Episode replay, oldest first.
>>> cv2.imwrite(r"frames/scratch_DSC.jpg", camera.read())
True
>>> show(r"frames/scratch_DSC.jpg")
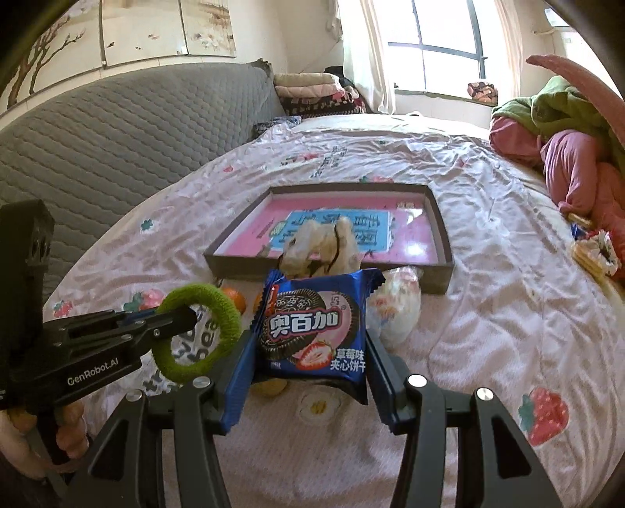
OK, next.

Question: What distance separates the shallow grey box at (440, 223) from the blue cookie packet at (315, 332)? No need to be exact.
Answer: 26 cm

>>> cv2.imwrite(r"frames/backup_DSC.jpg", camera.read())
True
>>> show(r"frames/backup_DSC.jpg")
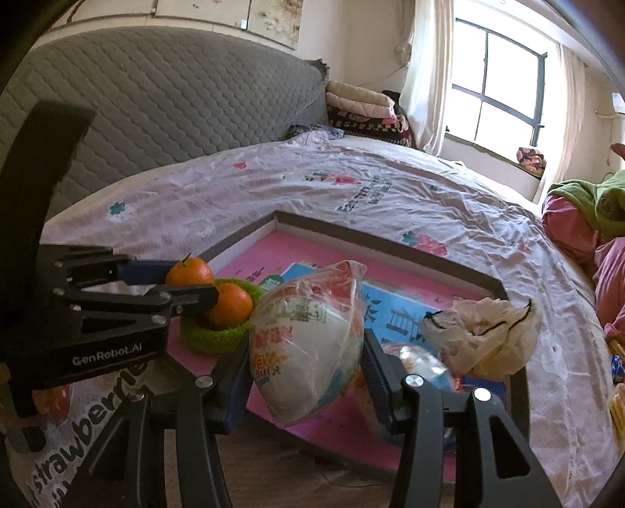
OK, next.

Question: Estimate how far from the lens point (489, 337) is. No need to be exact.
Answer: 13 cm

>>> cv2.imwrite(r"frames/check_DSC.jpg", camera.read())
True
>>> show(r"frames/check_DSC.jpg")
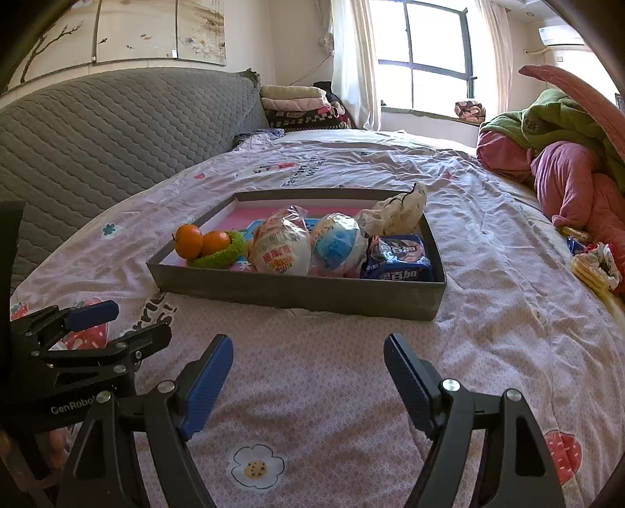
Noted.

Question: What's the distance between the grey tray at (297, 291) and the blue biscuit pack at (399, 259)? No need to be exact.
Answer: 9 cm

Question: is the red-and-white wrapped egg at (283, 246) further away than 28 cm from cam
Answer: no

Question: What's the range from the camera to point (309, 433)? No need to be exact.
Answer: 12 cm

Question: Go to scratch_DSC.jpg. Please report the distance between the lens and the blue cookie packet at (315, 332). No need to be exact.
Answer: 11 cm

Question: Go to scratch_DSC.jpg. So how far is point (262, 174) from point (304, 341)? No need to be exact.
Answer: 57 cm

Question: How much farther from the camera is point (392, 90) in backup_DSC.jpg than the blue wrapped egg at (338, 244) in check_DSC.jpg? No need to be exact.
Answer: 169 cm

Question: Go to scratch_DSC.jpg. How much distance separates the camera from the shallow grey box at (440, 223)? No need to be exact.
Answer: 28 cm

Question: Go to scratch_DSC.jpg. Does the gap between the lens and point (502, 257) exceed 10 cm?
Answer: yes

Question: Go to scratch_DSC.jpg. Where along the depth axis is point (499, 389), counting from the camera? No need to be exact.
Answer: 13 cm

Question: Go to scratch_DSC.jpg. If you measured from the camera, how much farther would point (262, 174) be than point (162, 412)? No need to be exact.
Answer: 52 cm

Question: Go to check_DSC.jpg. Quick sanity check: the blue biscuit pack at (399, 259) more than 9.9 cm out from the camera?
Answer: yes

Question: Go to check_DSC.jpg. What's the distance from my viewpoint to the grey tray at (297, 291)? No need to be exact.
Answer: 19 cm

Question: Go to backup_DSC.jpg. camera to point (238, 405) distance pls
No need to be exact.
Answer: 8 cm

